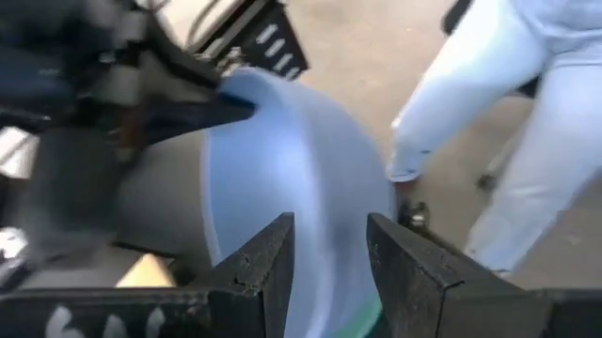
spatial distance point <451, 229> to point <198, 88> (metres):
1.094
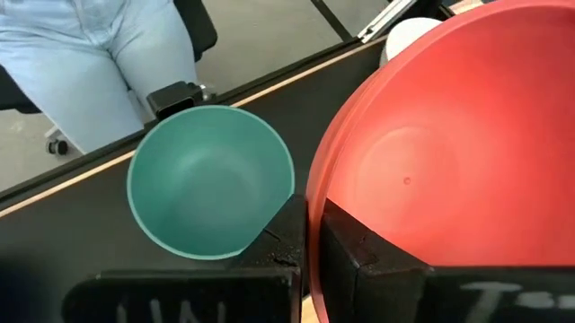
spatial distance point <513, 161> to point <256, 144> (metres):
0.230
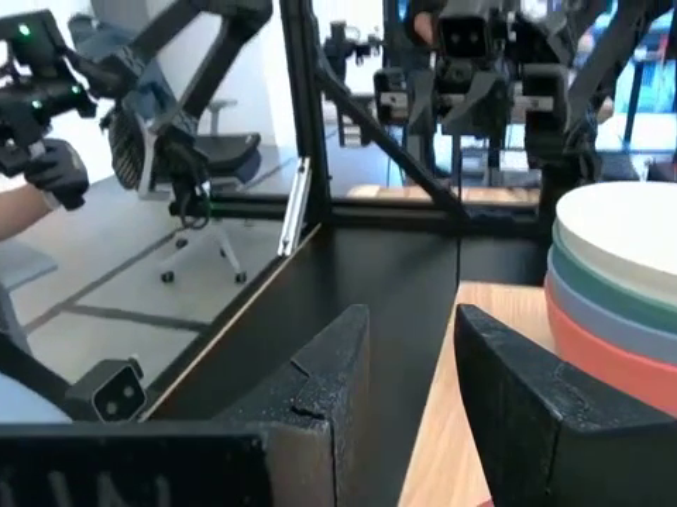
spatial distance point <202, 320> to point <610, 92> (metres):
1.803
